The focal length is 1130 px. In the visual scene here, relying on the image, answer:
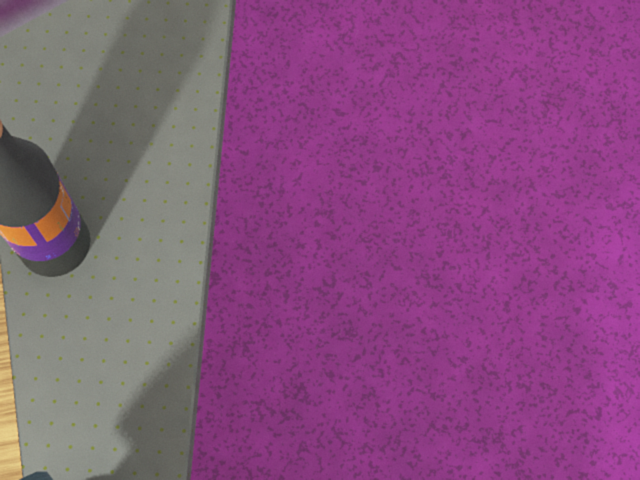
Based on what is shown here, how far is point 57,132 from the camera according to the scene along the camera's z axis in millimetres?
970

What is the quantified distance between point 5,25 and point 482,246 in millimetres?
1594

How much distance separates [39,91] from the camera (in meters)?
0.983

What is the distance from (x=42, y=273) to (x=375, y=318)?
0.888 metres

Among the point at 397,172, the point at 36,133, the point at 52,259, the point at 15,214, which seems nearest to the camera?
the point at 15,214

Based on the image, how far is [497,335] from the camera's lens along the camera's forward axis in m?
1.735

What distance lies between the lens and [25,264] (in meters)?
0.915

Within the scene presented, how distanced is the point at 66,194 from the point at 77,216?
0.039 metres

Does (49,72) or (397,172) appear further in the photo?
(397,172)

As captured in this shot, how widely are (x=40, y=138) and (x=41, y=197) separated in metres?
0.184

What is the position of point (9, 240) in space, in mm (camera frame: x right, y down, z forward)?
(-234, 0, 853)

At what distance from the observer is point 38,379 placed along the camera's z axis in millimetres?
896

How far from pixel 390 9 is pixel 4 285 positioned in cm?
116.1

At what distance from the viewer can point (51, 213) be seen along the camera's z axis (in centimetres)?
82.6

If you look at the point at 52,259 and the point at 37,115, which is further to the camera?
the point at 37,115

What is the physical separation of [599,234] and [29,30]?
1068 millimetres

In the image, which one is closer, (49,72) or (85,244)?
(85,244)

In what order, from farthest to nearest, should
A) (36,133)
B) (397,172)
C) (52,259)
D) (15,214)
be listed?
(397,172) → (36,133) → (52,259) → (15,214)

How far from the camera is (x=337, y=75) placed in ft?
6.200

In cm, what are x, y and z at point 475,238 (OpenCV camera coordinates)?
(24.6, -0.2, 178.9)

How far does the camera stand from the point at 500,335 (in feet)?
5.692

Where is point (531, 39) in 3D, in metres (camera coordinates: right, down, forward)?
(0.357, -0.339, 1.911)

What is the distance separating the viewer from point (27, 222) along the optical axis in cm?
81.3
